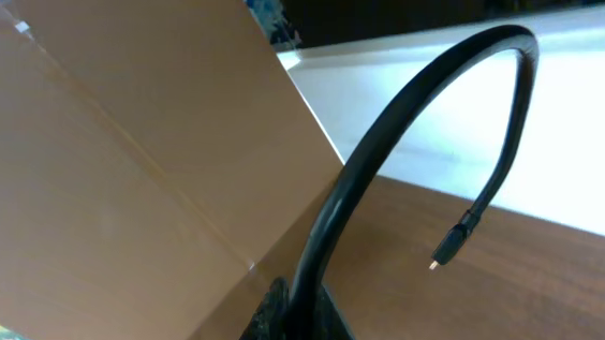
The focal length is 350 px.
Q: I'd like the distance from the camera to the point at column 143, row 324.
A. 179.5 cm
B. 81.9 cm
A: B
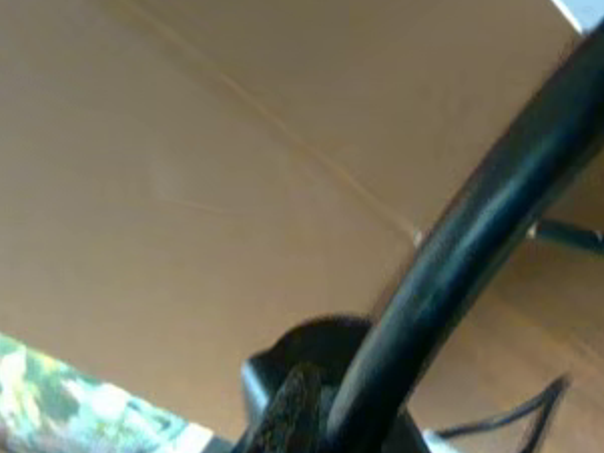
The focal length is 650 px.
Q: I'd like the distance from the camera to the point at column 285, row 11.
A. 162.1 cm
B. 81.2 cm
A: B
